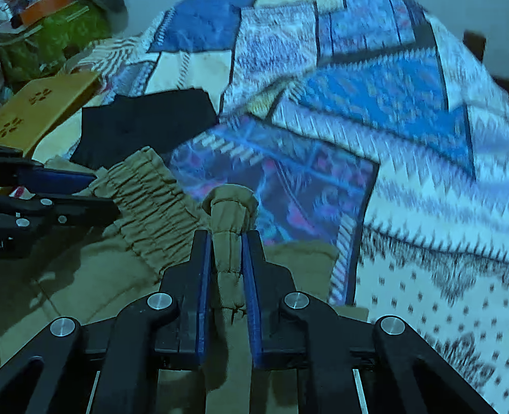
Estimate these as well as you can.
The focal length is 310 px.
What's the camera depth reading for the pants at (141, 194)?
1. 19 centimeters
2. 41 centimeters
1.
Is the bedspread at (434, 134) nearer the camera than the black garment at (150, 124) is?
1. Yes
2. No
1.
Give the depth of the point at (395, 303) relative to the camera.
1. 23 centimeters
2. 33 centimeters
1.
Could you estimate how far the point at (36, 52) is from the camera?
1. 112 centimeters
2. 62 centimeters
1.
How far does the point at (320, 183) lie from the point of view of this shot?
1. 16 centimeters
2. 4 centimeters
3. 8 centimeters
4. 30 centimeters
4.
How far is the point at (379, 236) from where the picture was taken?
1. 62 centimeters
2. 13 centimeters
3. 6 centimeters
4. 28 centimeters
4.
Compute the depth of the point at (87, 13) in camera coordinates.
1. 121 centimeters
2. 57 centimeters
1.
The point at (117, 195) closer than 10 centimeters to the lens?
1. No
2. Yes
1.
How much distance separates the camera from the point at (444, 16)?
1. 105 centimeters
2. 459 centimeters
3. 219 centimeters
1.
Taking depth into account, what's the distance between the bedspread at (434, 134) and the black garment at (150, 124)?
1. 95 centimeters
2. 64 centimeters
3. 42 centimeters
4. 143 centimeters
3.
